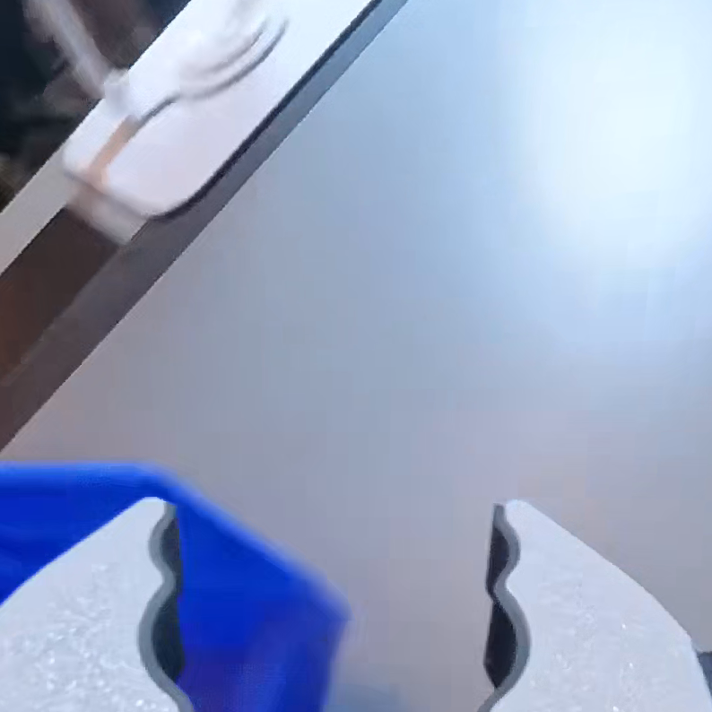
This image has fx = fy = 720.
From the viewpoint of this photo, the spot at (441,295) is thirty centimetres away.
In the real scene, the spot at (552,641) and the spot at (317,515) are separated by eighteen centimetres, point to point.
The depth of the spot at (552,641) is nine centimetres.
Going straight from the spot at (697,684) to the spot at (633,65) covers thirty centimetres.
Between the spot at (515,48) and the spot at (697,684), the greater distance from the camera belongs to the spot at (515,48).
